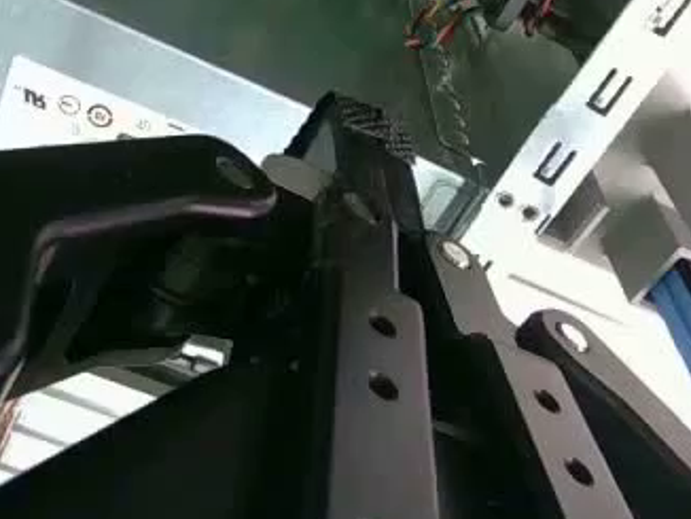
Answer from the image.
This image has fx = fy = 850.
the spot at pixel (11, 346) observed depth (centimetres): 7.0
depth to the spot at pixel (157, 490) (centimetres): 7.1
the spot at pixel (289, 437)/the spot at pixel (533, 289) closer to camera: spot at pixel (289, 437)
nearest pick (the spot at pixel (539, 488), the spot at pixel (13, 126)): spot at pixel (539, 488)
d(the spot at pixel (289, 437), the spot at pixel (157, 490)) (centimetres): 1.5
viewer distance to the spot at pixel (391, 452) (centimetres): 7.7
